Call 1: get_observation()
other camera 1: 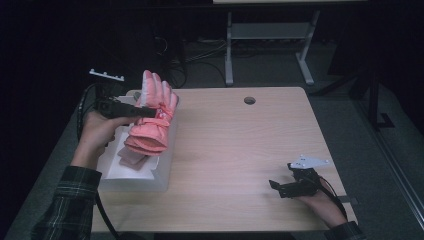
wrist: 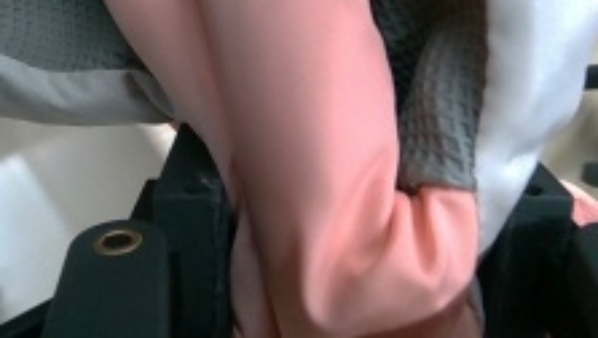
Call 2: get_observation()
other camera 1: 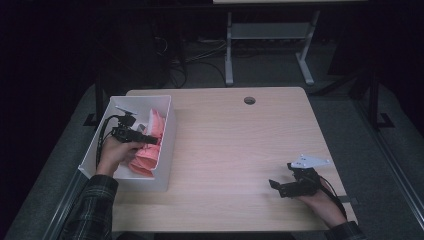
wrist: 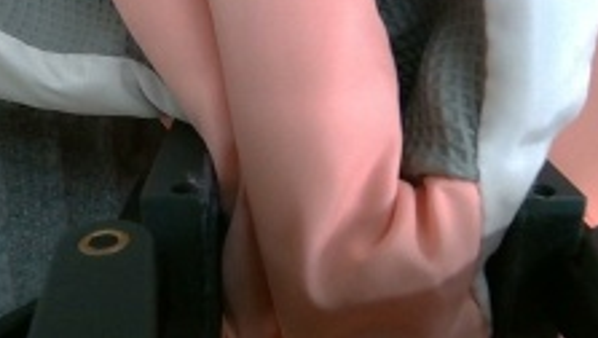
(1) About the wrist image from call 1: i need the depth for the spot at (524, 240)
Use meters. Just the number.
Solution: 0.079
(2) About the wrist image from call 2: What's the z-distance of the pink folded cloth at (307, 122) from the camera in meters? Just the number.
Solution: 0.067
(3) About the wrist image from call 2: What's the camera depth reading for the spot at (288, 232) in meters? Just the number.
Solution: 0.072
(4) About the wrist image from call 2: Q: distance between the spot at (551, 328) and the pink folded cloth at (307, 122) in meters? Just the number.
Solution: 0.044
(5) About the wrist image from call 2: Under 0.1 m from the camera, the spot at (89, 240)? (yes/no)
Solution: Yes.
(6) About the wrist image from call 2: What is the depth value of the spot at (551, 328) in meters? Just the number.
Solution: 0.081
